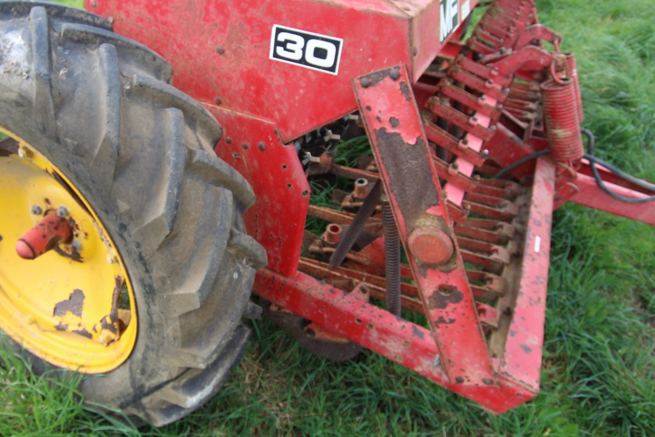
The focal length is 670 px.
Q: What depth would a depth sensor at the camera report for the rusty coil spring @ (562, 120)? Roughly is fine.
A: 246cm
